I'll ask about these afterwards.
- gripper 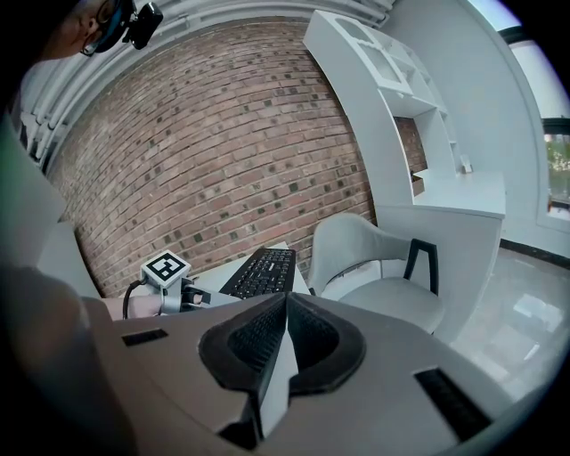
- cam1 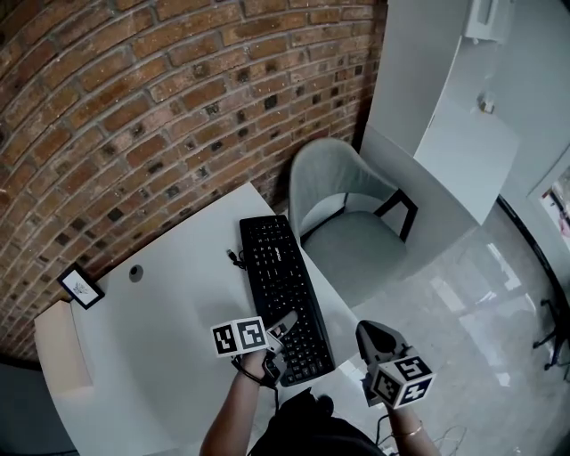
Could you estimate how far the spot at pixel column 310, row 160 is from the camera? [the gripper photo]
65.0 centimeters
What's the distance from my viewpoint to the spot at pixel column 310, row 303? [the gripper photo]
8.5 centimeters
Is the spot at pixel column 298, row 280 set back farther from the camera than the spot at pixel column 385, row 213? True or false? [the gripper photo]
False
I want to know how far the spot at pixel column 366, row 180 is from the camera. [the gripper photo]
72.6 centimeters
